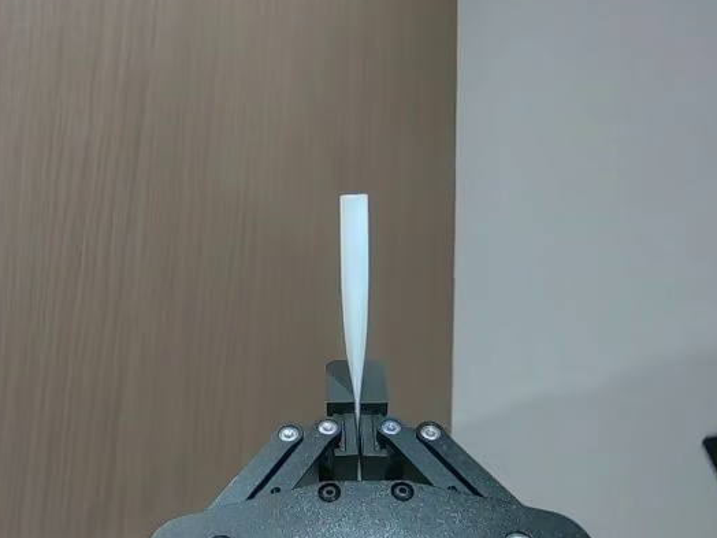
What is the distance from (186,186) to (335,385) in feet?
0.83

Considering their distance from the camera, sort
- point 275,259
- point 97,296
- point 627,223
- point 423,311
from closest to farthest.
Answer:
point 97,296 → point 275,259 → point 627,223 → point 423,311

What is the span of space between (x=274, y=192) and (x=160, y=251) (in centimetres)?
12.9

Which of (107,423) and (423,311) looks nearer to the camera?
(107,423)

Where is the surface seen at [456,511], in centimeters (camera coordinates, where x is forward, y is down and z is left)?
(11.6, 5.1, -2.1)

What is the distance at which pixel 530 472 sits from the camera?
687 millimetres

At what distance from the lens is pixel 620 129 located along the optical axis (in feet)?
2.13

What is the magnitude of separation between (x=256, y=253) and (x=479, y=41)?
511 millimetres

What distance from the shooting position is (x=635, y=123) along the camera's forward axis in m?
0.64

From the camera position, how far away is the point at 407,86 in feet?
2.20

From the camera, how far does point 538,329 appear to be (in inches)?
27.33

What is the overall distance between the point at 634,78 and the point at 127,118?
1.896 ft

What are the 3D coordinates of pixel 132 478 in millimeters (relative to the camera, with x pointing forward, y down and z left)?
(338, 134, 145)

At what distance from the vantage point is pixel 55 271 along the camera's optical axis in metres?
0.29

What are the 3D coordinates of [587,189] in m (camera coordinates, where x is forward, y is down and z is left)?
(0.670, -0.098, -0.281)

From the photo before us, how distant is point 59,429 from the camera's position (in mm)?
295

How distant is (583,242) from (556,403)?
20.0cm

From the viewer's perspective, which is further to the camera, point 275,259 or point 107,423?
point 275,259

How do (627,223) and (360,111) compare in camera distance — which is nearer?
(360,111)

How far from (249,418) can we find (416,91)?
46.5 cm

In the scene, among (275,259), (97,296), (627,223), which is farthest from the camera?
(627,223)

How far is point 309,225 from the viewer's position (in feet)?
1.64

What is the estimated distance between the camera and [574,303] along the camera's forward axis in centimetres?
67.2
